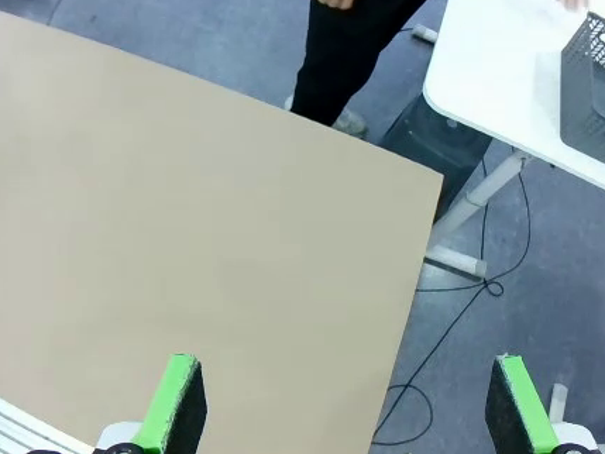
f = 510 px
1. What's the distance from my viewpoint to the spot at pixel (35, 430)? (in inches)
28.6 in
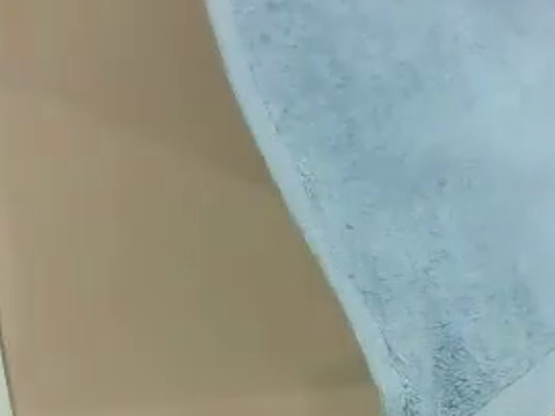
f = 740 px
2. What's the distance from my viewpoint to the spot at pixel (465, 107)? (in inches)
9.3 in
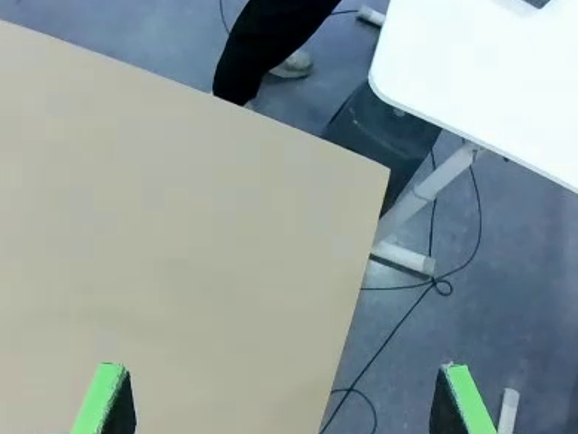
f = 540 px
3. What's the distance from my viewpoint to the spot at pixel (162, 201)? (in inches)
29.4 in
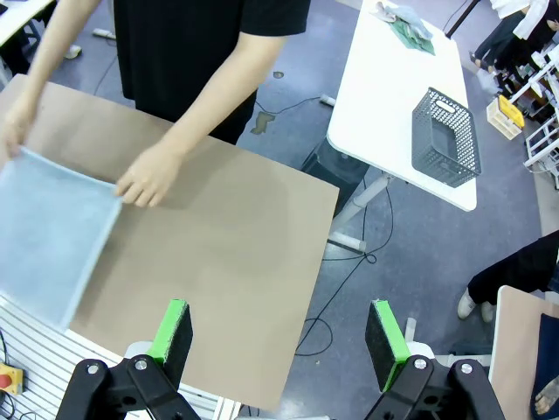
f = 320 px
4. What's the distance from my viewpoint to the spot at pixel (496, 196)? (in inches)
90.1 in
